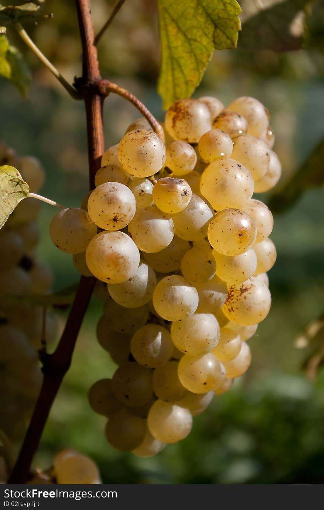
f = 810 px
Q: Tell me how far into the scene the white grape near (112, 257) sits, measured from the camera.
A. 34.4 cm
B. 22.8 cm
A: B.
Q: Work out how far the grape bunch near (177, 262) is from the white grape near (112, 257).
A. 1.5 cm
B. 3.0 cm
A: B.
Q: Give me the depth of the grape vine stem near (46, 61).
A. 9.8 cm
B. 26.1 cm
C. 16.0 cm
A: B.
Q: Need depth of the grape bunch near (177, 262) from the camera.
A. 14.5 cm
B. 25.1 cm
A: B.
